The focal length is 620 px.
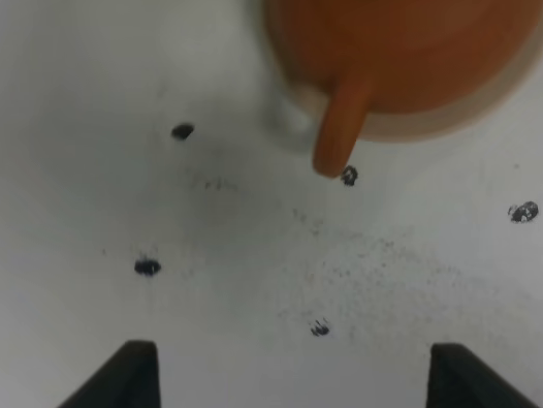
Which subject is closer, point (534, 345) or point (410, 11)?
point (410, 11)

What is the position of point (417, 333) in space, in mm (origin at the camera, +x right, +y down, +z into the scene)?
(59, 52, 253)

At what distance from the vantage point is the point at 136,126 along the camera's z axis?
0.266 metres

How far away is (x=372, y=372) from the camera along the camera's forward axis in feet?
0.847

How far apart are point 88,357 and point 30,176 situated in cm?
8.4

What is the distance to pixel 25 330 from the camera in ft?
0.935

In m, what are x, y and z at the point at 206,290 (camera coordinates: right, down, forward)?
(-0.028, 0.037, 0.268)

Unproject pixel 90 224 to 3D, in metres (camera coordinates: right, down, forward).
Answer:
(-0.079, 0.009, 0.274)

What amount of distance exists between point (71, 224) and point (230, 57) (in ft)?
0.330

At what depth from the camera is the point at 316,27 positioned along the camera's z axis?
18.7 centimetres

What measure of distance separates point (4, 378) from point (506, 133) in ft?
0.794

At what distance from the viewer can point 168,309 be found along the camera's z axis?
27.2 cm

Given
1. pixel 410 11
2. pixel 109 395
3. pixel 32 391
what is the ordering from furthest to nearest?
pixel 32 391 → pixel 410 11 → pixel 109 395

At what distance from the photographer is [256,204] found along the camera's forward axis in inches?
10.24

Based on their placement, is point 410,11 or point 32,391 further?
point 32,391

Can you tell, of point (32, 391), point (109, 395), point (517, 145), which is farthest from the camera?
point (32, 391)

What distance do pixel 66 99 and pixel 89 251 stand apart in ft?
0.216

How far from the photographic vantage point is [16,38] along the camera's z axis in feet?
0.891

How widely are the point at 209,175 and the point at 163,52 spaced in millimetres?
54

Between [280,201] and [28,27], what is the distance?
0.130 m

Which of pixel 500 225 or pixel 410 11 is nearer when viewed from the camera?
pixel 410 11

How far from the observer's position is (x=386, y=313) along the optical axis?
25.5 cm

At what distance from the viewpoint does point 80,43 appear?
0.875ft
